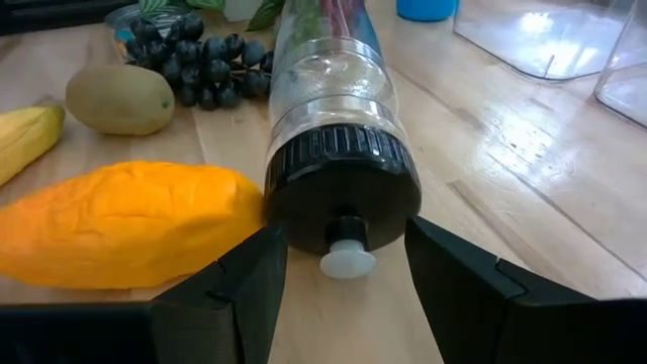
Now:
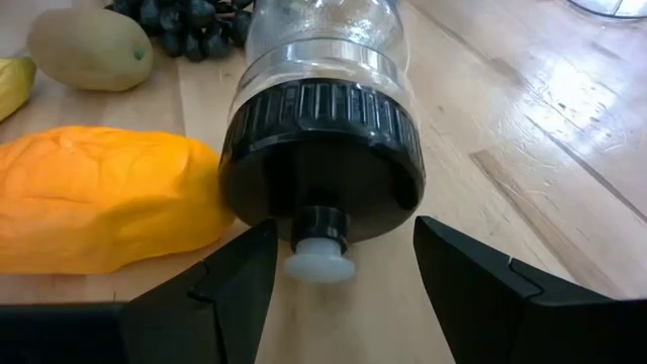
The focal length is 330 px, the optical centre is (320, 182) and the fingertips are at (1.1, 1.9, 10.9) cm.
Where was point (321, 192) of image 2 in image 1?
[347, 206]
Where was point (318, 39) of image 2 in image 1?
[332, 96]
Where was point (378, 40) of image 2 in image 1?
[375, 94]
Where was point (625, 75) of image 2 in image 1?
[557, 122]
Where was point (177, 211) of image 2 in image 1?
[231, 226]
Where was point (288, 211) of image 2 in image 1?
[321, 222]
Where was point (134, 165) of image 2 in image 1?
[198, 190]
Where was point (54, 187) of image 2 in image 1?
[135, 207]
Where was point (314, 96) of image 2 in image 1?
[333, 136]
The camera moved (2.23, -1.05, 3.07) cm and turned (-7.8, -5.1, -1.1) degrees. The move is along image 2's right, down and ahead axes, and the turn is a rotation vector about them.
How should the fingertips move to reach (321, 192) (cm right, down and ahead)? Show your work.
Match in image 1: (347, 206)
Lens distortion: small
With the camera's turn undone = (347, 206) rotated by (7.8, 5.1, 1.1) degrees = (377, 162)
Disparity in x = 377 − 321 = 56 px
Pixels from centre = 377 − 320 = 57 px
Depth = (focal length × move right − pixels from centre × move ahead) ÷ disparity = (330 × 2.23 − 57 × 3.07) ÷ 56 = (735.9 − 174.99) ÷ 56 = 560.91 ÷ 56 = 10.0 cm
Right of the camera = (x − centre x) × depth ÷ focal length = (321 − 320) × 10.0 ÷ 330 = 0.0 cm
Down from the camera = (y − centre y) × depth ÷ focal length = (192 − 182) × 10.0 ÷ 330 = 0.3 cm
Offset = (right, down, depth) − fingertips = (0.0, 0.3, 10.0) − (1.1, 1.9, 10.9) = (-1.1, -1.6, -0.9) cm
Is that point where the fingertips would close? maybe
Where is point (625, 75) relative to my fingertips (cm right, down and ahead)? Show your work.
Match in image 1: (557, 122)
Lens distortion: small, but the point shifts too little to triangulate reliably
Depth ≈ 18.8 cm
Right of the camera ≈ 17.6 cm
Down from the camera ≈ -6.2 cm
Offset = (right, down, depth) − fingertips = (17.6, -6.2, 18.8) − (1.1, 1.9, 10.9) = (16.5, -8.1, 7.9) cm
Is that point where the fingertips would close? no
